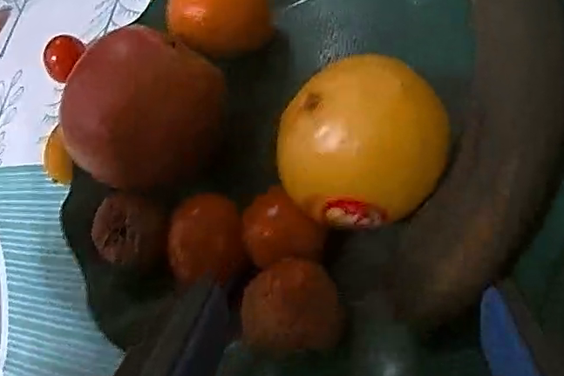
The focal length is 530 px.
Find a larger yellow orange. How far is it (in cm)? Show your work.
Pixel: (363, 136)
Opposite edges: (307, 211), (419, 76)
Apparent size = √((419 − 307)² + (211 − 76)²) = 175 px
Actual size ≈ 5.2 cm
Depth = focal length × actual size / apparent size = 530 × 5.2 / 175 = 15.7 cm
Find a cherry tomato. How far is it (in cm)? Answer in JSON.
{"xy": [63, 50], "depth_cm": 26.0}
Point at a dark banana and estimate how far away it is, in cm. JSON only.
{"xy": [470, 230], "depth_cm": 14.8}
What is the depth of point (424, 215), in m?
0.16
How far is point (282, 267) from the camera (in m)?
0.16
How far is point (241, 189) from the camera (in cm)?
20.6
